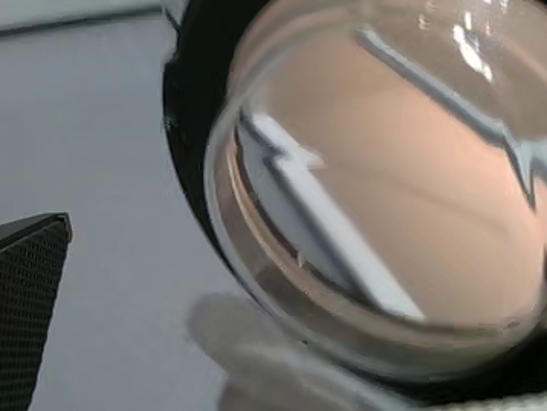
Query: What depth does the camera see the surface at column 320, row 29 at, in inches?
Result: 14.3 inches
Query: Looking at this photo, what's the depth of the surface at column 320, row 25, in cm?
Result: 36.2 centimeters
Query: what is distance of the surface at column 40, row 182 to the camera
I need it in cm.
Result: 107.3 centimeters
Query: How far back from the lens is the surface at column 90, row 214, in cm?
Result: 100.2 centimeters
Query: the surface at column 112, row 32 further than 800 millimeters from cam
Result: yes
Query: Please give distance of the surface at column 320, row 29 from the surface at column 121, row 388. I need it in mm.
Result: 545 millimeters
